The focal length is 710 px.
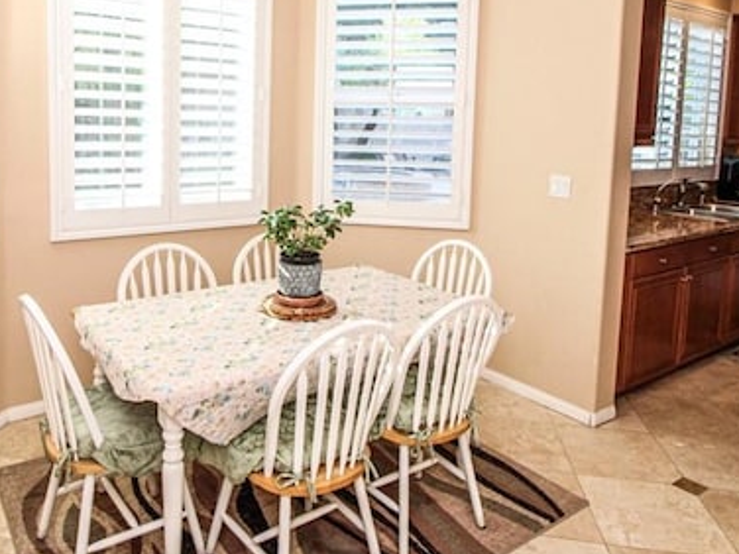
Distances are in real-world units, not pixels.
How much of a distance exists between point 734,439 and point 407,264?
188cm

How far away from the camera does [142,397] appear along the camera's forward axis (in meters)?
2.00

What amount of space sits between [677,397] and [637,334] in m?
0.48

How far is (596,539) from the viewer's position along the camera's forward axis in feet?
8.86

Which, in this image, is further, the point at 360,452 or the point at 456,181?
the point at 456,181

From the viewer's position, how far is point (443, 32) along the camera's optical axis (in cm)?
394

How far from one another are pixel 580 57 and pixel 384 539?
7.92 feet

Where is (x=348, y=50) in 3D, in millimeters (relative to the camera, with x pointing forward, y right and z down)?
(4012, -122, -1313)

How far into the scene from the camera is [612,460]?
3322 mm

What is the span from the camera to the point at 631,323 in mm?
3867

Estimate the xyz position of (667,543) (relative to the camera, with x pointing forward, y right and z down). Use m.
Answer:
(2.70, 1.08, 0.96)

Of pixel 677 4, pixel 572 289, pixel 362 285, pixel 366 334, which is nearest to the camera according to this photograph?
pixel 366 334

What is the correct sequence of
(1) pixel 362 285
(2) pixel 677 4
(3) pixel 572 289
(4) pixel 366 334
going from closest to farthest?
1. (4) pixel 366 334
2. (1) pixel 362 285
3. (3) pixel 572 289
4. (2) pixel 677 4

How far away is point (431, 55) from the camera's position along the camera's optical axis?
3974 millimetres

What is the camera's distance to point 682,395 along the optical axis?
13.6 feet

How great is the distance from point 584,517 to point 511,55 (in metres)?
2.35

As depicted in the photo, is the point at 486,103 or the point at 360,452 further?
the point at 486,103

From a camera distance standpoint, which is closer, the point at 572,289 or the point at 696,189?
the point at 572,289

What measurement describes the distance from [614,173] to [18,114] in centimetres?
280

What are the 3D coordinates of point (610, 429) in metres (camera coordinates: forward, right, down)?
(3.66, 1.19, 0.75)

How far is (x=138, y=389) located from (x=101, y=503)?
958mm

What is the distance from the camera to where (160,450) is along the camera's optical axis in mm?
2212

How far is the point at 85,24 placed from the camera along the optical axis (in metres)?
3.20
